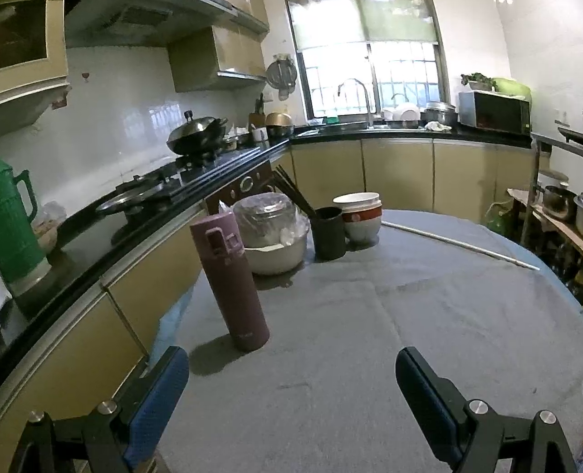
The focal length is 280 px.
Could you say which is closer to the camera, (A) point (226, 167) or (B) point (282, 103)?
(A) point (226, 167)

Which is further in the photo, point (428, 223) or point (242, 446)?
point (428, 223)

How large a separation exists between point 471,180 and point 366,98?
95.2 centimetres

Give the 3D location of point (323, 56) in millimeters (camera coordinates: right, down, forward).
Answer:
(253, -1453, 1877)

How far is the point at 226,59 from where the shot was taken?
1.327 metres

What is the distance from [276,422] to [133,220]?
58.8cm

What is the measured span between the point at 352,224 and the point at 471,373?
15.79 inches

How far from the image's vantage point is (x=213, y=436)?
27.5cm

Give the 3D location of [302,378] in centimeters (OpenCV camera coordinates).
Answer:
(1.5, 19.3, 34.6)

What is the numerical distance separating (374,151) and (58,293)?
153.1cm

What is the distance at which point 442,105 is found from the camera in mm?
1497

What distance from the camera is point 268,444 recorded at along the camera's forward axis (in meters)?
0.260

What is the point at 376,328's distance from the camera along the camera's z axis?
0.408 m

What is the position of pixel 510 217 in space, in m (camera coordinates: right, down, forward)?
(1.270, -0.159, 1.257)

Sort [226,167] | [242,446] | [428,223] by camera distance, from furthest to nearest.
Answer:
[226,167], [428,223], [242,446]

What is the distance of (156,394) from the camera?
0.240 feet

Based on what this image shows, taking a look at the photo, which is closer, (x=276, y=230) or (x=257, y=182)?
(x=276, y=230)

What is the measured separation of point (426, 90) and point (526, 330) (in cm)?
209.1

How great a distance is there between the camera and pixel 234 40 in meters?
1.395

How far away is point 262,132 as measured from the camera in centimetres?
173.2

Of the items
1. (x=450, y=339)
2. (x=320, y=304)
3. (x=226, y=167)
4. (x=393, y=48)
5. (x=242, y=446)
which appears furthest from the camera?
(x=393, y=48)

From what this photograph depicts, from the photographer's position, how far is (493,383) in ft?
0.860

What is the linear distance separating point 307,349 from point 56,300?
0.439 meters
